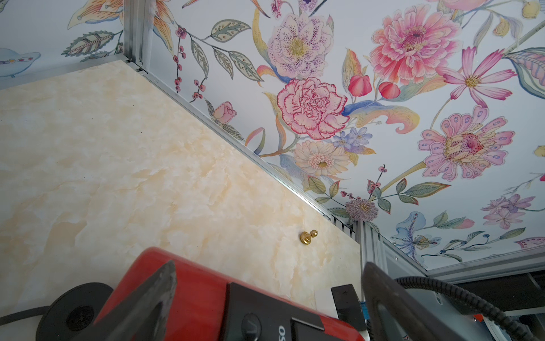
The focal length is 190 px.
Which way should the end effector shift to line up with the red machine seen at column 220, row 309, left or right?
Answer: Left.
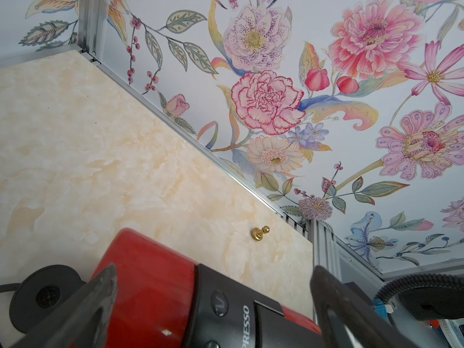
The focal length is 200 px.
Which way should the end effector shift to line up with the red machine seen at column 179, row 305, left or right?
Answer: Left.
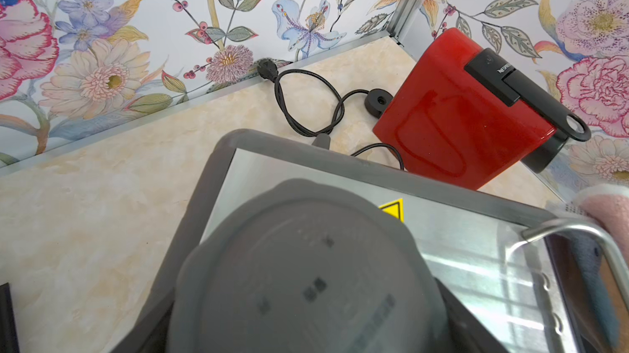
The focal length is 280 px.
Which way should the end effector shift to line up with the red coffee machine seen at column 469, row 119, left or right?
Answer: Right.
